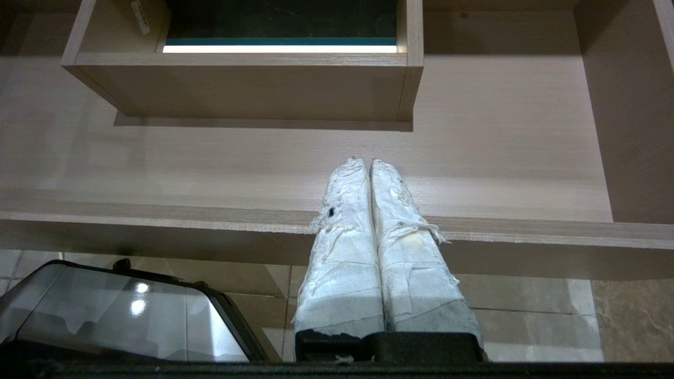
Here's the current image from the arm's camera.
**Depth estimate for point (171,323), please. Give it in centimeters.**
~42.6 centimeters

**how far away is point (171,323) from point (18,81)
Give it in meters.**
~0.466 meters

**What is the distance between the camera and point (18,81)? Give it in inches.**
~21.3 inches

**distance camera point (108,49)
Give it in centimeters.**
~44.9 centimeters

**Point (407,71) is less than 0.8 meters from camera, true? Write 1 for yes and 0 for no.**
1

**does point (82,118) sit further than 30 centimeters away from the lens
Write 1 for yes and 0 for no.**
1

